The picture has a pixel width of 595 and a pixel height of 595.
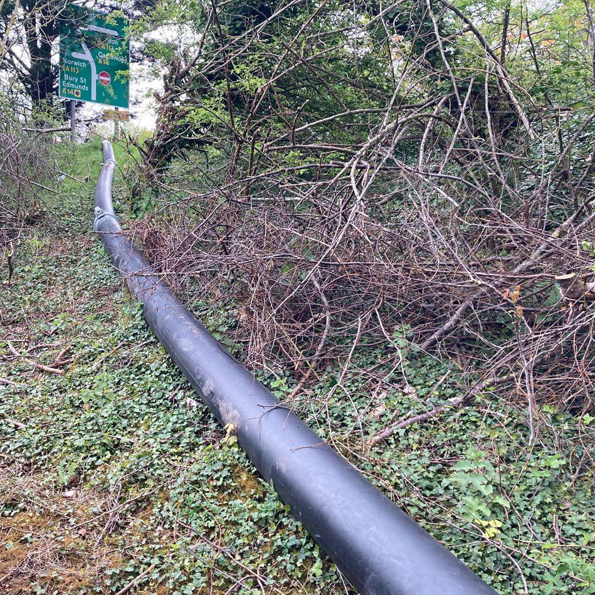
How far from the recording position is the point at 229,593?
2.18 metres

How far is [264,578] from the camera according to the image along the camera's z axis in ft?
7.34

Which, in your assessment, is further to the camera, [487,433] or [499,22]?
[499,22]

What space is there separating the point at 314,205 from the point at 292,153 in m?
1.26

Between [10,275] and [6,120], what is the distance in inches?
117

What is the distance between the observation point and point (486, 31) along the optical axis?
5324mm

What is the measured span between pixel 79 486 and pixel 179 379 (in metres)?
1.11

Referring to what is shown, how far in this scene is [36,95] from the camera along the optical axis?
11672 millimetres

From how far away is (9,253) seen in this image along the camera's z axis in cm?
590

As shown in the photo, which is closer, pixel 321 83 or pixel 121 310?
pixel 121 310

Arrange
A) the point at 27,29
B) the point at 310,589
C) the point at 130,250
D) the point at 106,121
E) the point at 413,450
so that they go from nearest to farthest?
the point at 310,589 < the point at 413,450 < the point at 130,250 < the point at 27,29 < the point at 106,121

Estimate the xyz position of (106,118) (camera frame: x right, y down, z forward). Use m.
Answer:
(-4.96, -4.63, 12.66)

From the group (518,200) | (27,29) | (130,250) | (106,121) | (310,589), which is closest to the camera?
(310,589)

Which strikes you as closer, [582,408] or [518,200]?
[582,408]

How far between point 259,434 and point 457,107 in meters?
4.28

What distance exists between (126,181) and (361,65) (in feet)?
12.4

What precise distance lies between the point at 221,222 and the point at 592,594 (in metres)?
3.62

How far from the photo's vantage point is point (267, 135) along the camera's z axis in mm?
5355

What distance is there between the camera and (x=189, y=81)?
249 inches

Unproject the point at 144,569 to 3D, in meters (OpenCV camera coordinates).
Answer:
(-0.72, 1.28, 2.30)

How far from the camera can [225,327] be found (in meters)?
4.11

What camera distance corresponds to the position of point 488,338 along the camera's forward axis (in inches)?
140

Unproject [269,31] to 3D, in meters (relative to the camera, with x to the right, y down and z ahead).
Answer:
(-0.35, -3.38, 6.20)
